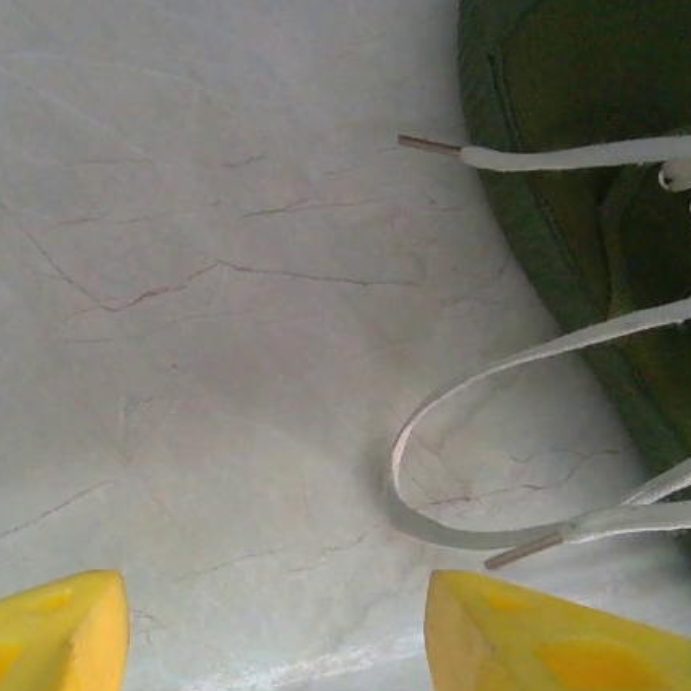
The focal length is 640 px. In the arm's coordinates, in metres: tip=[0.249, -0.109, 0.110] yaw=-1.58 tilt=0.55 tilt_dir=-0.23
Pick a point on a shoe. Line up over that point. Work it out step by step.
Shoe: at (633, 114)
Spot straight below the gripper: (234, 509)
Error right in the image ~ 0.102 m
Error up in the image ~ 0.105 m
Image right, in the arm's axes = (cos(yaw), sin(yaw)) = (cos(-1.58), sin(-1.58)) = (-0.009, -1.000)
Image up, in the arm's axes = (-sin(yaw), cos(yaw)) = (1.000, -0.009)
Move = error right * image right + error up * image up = 0.102 * (-0.009, -1.000) + 0.105 * (1.000, -0.009) = (0.104, -0.103) m
Target = tip + move = (0.249, -0.109) + (0.104, -0.103) = (0.353, -0.212) m
Distance to move = sqrt(0.104**2 + (-0.103)**2) = 0.146 m
Lined up to begin with (within 0.02 m)? 0.146 >= 0.02, so no
